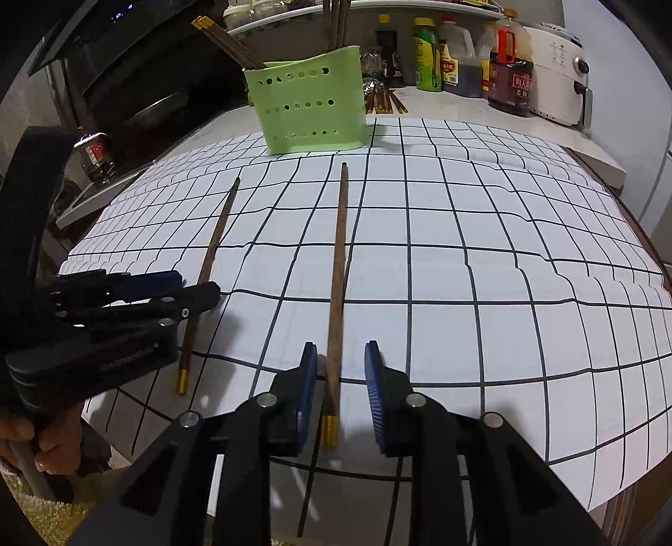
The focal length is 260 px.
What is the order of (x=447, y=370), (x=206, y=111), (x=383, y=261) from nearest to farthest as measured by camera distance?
(x=447, y=370) < (x=383, y=261) < (x=206, y=111)

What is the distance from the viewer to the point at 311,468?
10.0cm

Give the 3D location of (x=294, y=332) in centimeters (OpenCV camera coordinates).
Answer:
(-2.6, 2.6, 14.6)

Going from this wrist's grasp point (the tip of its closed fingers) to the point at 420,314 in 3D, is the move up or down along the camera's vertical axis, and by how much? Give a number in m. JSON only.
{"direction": "up", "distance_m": 0.021}

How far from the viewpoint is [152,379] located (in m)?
0.135

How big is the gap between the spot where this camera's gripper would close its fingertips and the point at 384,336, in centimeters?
2.6

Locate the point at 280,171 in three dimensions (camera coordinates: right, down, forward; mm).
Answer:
(-68, -134, 273)

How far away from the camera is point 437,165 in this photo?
9.56 inches

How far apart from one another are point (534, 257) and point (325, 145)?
0.268 metres

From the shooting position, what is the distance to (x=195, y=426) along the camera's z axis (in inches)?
2.39

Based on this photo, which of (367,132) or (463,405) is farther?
(367,132)

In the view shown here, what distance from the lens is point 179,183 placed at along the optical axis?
0.320 m

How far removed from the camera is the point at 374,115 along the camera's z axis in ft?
1.285

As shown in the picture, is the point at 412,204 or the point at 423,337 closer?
the point at 423,337

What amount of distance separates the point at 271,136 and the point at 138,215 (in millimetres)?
230

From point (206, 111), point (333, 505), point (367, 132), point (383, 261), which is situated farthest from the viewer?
point (206, 111)

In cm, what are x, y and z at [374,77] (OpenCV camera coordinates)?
(10.0, -59.2, 54.8)

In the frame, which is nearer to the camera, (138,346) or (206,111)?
(138,346)

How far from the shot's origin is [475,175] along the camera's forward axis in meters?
0.226

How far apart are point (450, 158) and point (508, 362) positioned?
0.236 m

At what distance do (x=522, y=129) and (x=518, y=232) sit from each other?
0.389m

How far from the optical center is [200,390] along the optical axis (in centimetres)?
12.9

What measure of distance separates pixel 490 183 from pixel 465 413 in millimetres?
220

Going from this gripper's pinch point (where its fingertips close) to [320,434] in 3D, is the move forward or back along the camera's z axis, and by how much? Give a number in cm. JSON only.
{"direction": "back", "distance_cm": 1.9}

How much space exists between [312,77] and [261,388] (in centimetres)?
30.7

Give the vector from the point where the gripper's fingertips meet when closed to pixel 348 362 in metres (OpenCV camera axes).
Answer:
(0.004, 0.003, 0.002)

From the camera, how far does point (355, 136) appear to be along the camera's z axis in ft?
0.932
